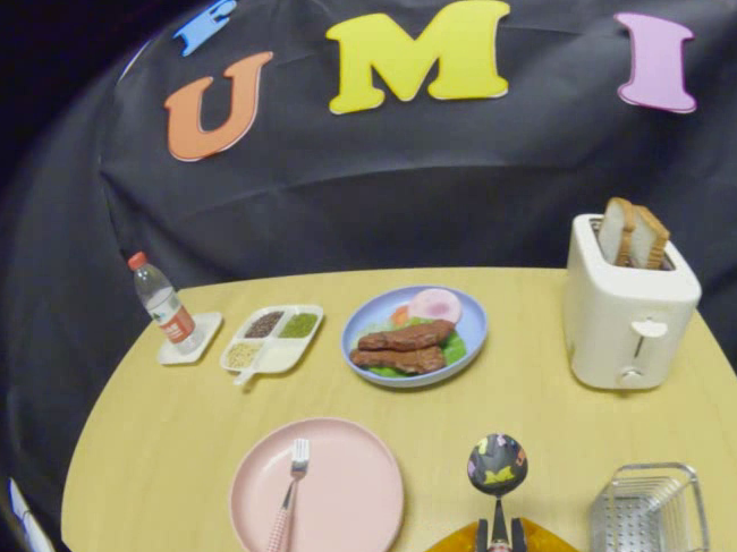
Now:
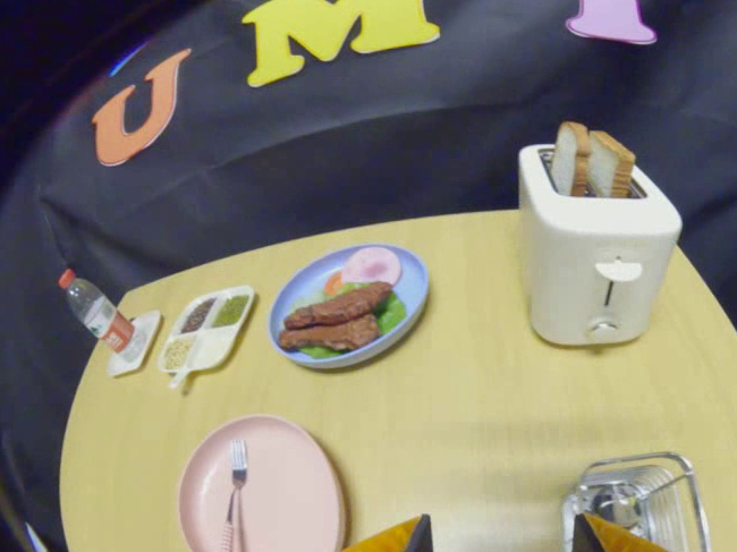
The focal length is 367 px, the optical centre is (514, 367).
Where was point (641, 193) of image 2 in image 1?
[671, 265]
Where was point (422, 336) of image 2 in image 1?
[479, 369]
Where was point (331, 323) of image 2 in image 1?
[402, 349]
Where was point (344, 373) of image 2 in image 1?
[408, 393]
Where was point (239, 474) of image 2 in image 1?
[299, 467]
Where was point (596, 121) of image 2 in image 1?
[637, 190]
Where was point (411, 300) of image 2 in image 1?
[470, 339]
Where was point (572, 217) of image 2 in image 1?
[615, 282]
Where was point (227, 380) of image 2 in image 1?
[293, 385]
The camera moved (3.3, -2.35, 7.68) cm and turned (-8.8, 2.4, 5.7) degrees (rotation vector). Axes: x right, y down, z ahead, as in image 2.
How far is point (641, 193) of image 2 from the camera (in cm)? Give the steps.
Same point in image 1: (671, 265)
Lens distortion: too large to triangulate
Depth ≈ 28.6 cm
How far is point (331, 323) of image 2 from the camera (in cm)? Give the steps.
Same point in image 1: (402, 349)
Lens distortion: too large to triangulate
Depth ≈ 36.3 cm
